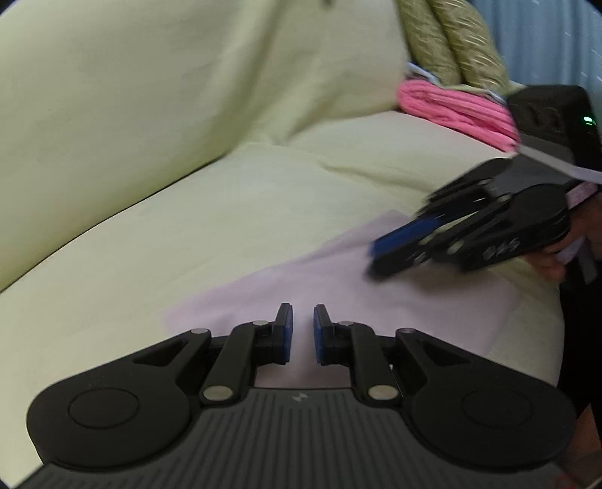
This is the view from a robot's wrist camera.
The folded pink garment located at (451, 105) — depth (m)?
approximately 0.607 metres
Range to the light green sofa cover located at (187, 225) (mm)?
approximately 349 millimetres
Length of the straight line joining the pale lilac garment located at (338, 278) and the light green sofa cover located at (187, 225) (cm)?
approximately 21.6 centimetres
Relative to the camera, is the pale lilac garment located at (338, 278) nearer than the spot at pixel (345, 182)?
yes
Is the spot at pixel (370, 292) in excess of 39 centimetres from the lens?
no
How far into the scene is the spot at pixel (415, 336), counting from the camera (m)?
approximately 0.090 metres
